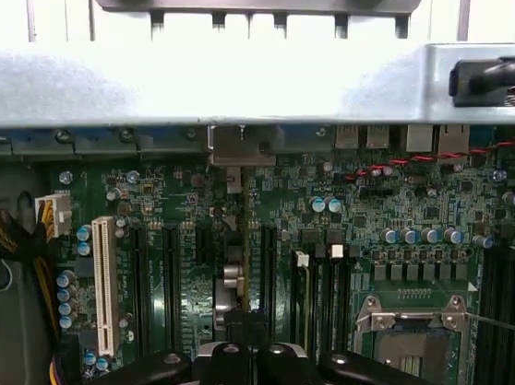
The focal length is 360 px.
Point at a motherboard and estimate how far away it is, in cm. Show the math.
Pixel: (359, 252)
Edges: (58, 253), (483, 268)
Size in pixels = sqrt((483 - 58)^2 + (268 - 253)^2) = 425 px
Real size: about 27.5 cm
Depth = focal length * real size / size in pixels = 360 * 27.5 / 425 = 23.3 cm
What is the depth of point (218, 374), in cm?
8.9
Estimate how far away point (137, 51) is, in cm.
7.2
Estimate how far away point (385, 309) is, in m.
0.236
